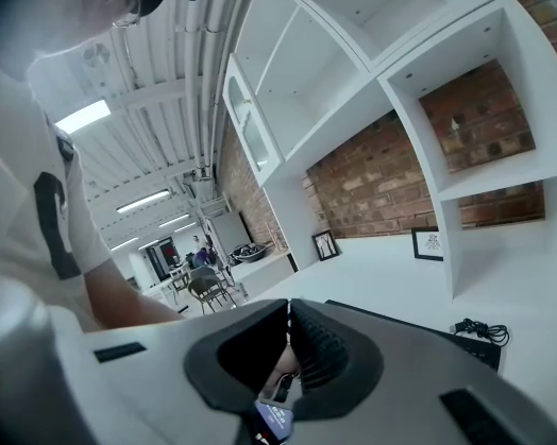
**Question:** Depth estimate for the spot at pixel 220,303, please. Answer in a sentence.
**Answer:** Relative to the camera, the spot at pixel 220,303 sits at a depth of 2.93 metres.

**Question:** Quick sanity check: the spot at pixel 158,152 more than 1.8 metres out from the camera? Write 1 for yes and 0 for no.
**Answer:** 1

**Question:** As seen in the photo, which lies farther from the camera: the spot at pixel 254,250 or the spot at pixel 175,187? Answer in a sentence.
**Answer:** Of the spot at pixel 254,250 and the spot at pixel 175,187, the one sitting further away is the spot at pixel 175,187.

**Question:** Let me know the depth of the spot at pixel 248,189. Answer in a sentence.
**Answer:** The distance from the camera to the spot at pixel 248,189 is 2.13 metres.

**Question:** Tell me the distance from the camera to the spot at pixel 195,215. Answer in a sentence.
**Answer:** Along the camera's viewing axis, the spot at pixel 195,215 is 3.93 metres out.

